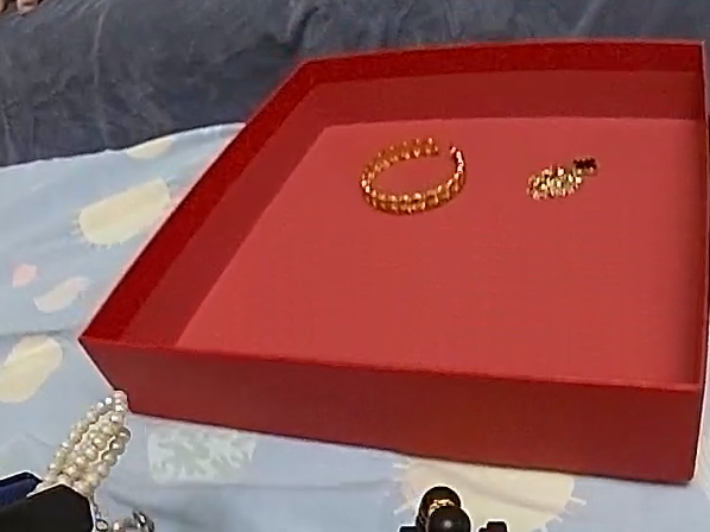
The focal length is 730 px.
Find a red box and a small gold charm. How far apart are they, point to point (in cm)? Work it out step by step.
Red box: pixel (499, 328), depth ≈ 30.2 cm
Small gold charm: pixel (565, 177), depth ≈ 36.1 cm
Difference in the image plane ≈ 8.8 cm
Depth difference = 36.1 - 30.2 = 5.9 cm
Total distance = sqrt(difference in the image plane^2 + depth difference^2) = sqrt(8.8^2 + 5.9^2) = 10.6 cm
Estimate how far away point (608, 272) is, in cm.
31.0
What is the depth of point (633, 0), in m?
0.709
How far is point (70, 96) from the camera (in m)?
0.956
